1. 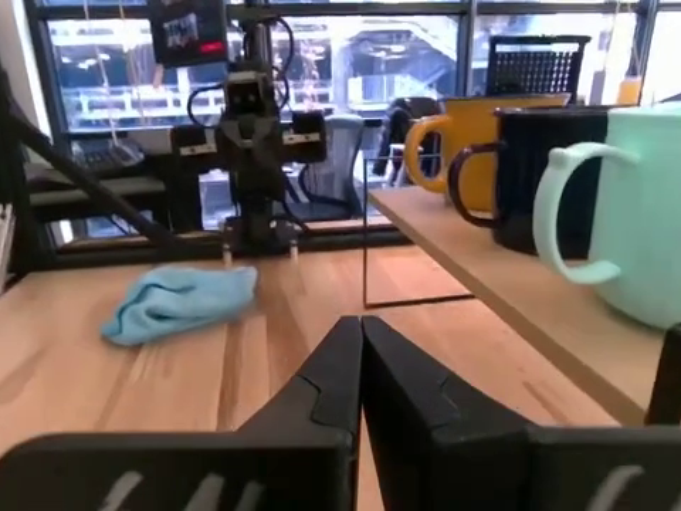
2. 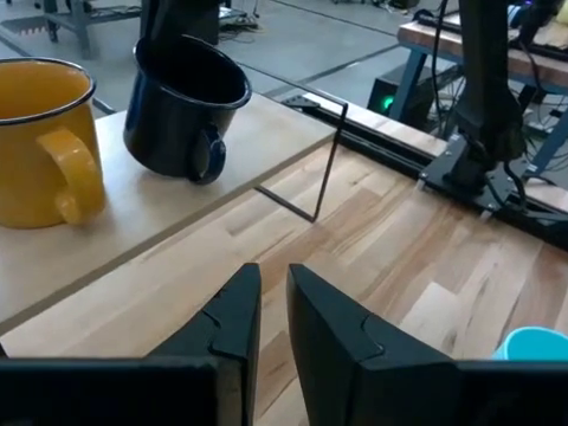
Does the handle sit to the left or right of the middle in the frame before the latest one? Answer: right
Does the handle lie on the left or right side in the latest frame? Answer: left
